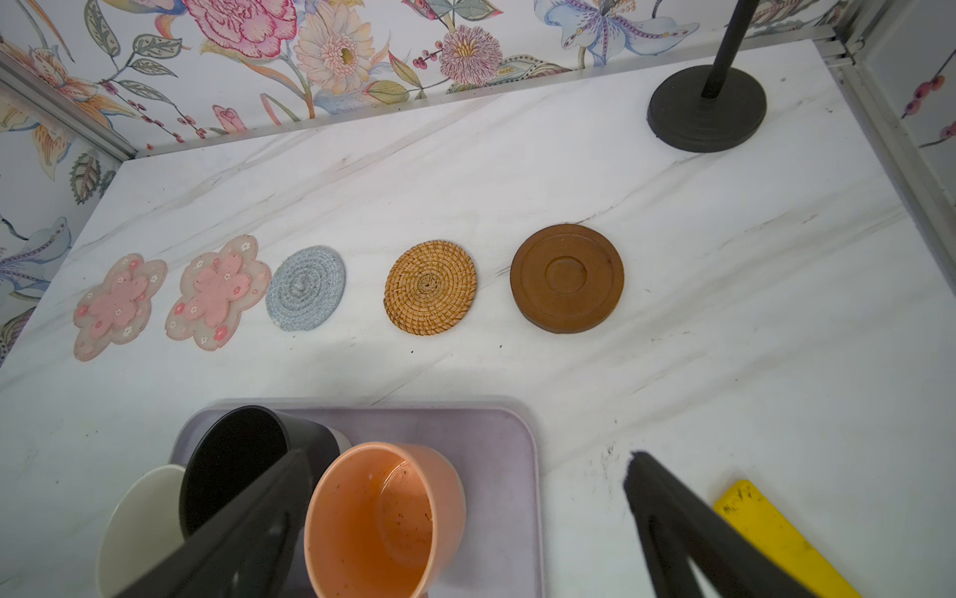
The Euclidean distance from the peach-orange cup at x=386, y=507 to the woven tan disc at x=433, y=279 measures 206 millimeters.
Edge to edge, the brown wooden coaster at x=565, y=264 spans 108 millimeters.
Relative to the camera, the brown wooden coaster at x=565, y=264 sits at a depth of 341 millimeters.
